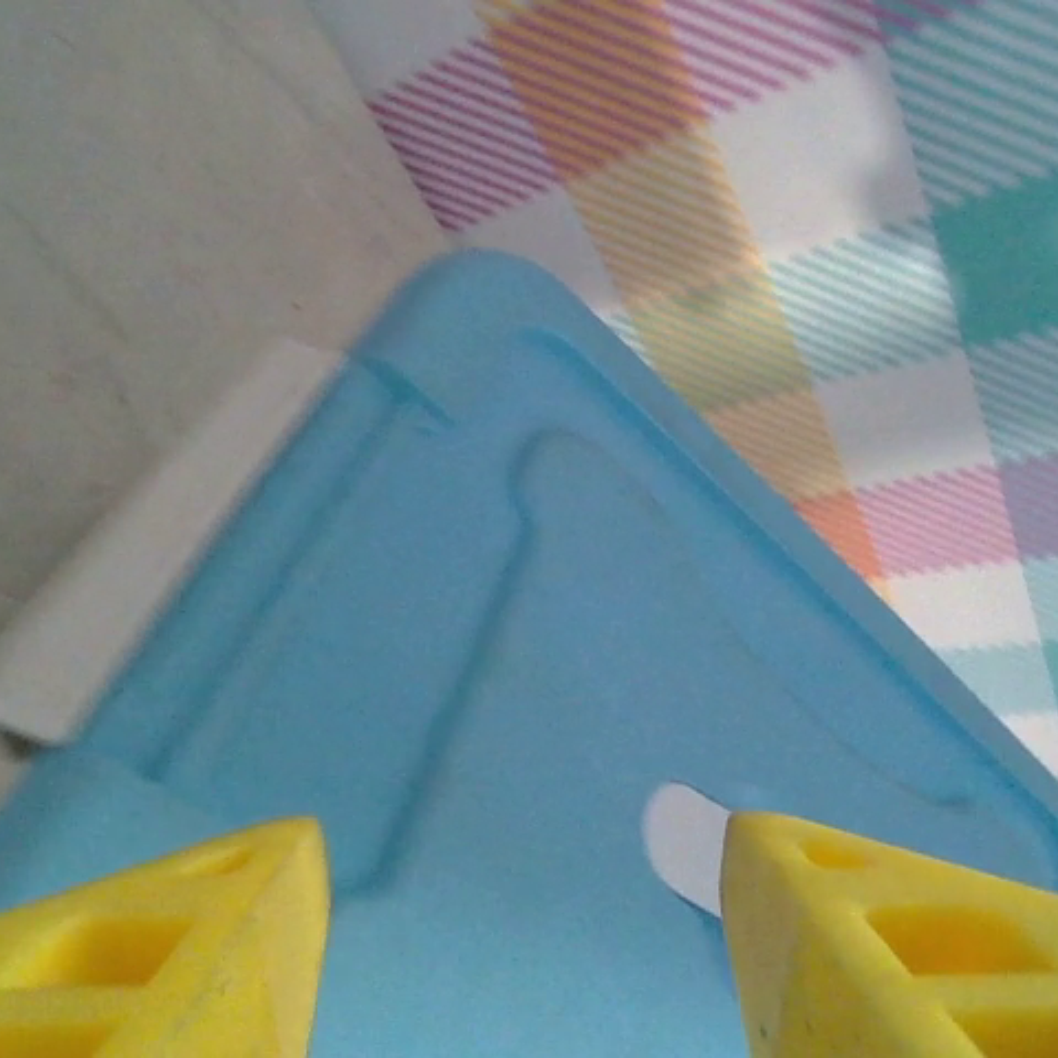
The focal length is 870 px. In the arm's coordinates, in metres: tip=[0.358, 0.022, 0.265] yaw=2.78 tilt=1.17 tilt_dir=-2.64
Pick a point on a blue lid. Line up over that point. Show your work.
Blue lid: pixel (508, 605)
Going straight down, the gripper lands at: (134, 851)
Error right in the picture ≈ 0.085 m
Error up in the picture ≈ 0.053 m
Picture right, in the arm's axes = (cos(yaw), sin(yaw)) = (cos(2.78), sin(2.78)) = (-0.935, 0.354)
Picture up, in the arm's axes = (-sin(yaw), cos(yaw)) = (-0.354, -0.935)
Move = error right · picture right + error up · picture up = 0.085 · (-0.935, 0.354) + 0.053 · (-0.354, -0.935) = (-0.098, -0.019) m
Target = tip + move = (0.358, 0.022) + (-0.098, -0.019) = (0.260, 0.003) m
Length of the move = √((-0.098)² + (-0.019)²) = 0.100 m
Lined up before the move (within 0.02 m)? 0.100 ≥ 0.02, so no
